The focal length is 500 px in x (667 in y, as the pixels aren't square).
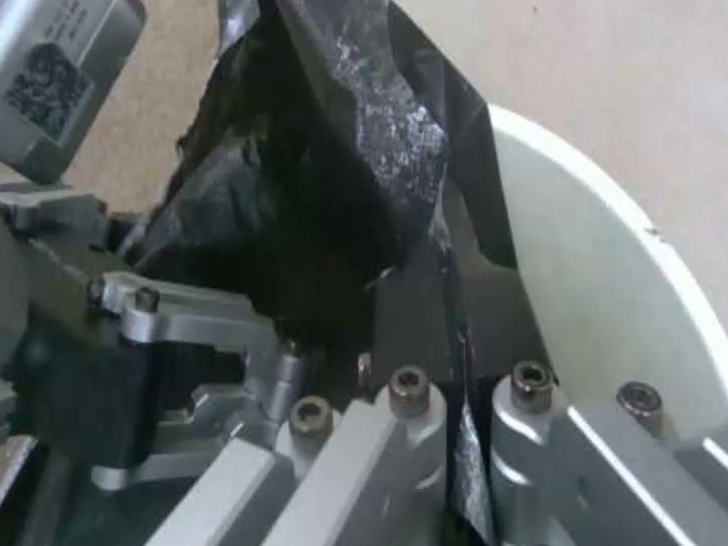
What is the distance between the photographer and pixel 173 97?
1.845 feet

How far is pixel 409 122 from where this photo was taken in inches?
5.82

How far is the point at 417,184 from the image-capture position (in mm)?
144

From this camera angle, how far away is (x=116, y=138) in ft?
1.754

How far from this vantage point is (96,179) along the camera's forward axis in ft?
1.690

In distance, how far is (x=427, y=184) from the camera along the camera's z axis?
0.471 ft

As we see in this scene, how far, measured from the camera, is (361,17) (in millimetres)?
160
